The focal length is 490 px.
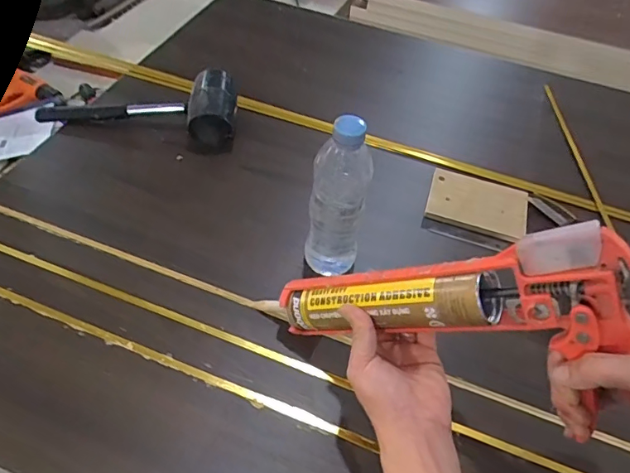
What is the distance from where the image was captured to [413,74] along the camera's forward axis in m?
0.893

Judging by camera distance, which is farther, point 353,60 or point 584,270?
point 353,60

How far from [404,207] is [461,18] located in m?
1.349

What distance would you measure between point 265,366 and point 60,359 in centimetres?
21.6

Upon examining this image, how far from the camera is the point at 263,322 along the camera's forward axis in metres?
0.560

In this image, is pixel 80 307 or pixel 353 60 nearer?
pixel 80 307

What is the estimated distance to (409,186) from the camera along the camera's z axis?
708 millimetres

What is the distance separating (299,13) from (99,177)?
595mm

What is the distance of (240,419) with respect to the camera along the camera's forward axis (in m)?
0.490

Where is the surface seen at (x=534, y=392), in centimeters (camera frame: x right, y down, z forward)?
(24.1, 17.1, 53.5)

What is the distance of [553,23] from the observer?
5.972 ft

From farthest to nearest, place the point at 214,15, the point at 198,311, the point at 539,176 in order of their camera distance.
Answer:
the point at 214,15 → the point at 539,176 → the point at 198,311

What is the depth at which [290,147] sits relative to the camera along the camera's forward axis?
0.757 m

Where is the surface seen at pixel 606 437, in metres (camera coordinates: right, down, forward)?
(0.302, 0.208, 0.503)

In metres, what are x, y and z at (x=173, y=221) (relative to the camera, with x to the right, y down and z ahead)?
(-0.186, -0.020, 0.639)

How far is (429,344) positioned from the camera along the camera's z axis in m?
0.463

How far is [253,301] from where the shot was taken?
575 mm

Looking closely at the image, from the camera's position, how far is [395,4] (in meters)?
1.763

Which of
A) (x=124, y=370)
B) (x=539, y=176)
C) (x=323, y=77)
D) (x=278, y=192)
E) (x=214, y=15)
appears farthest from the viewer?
(x=214, y=15)

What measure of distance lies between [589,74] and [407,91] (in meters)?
1.314

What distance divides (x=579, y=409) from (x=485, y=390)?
149 millimetres

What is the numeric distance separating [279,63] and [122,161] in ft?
1.226

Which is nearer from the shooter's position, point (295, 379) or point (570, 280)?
point (570, 280)
